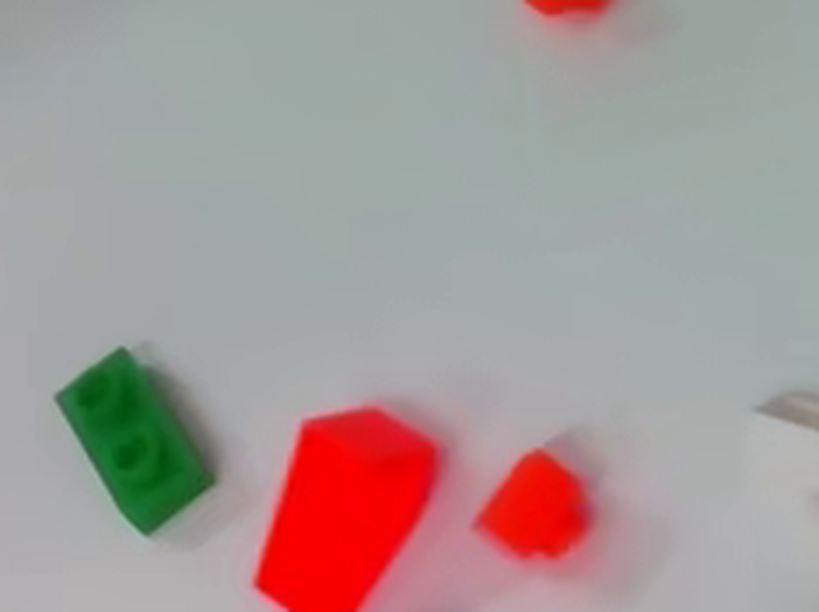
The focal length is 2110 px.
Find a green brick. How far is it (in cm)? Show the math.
Position in the image: (120, 417)
Endpoints: (96, 467), (174, 415)
Span in pixels = √((174 - 96)² + (467 - 415)²) = 94 px
Real span ≈ 1.6 cm
Distance from the camera = focal length · real span / span in pixels = 2110 · 1.6 / 94 = 35.9 cm
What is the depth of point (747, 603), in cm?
34.0
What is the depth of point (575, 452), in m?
0.36
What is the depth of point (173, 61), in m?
0.44
